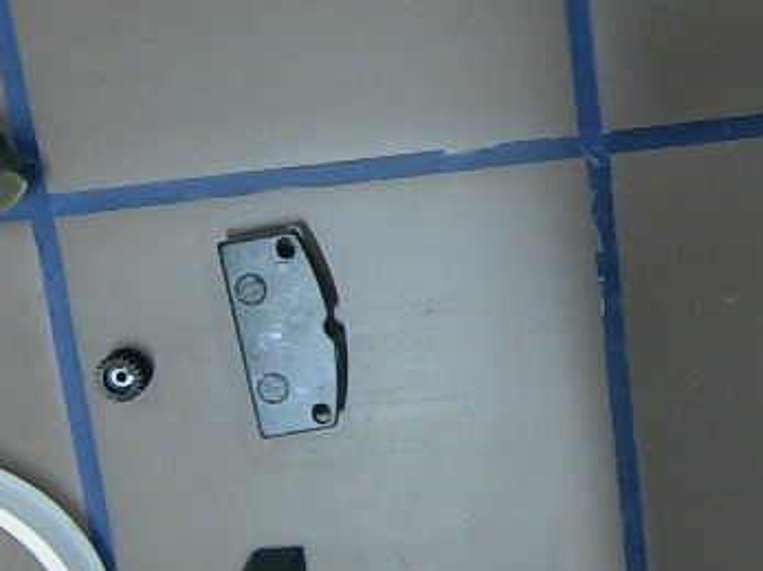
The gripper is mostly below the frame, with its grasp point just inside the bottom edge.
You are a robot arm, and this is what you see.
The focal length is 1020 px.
How big is the sideways gap from the hand to the small black toothed bearing gear at pixel (124,374), and which way? Tell me briefly.

Probably 19.4 cm to the left.

Guess how far the small black toothed bearing gear at pixel (124,374) is from the lens. Tell me briefly.

The depth is 44.8 cm.

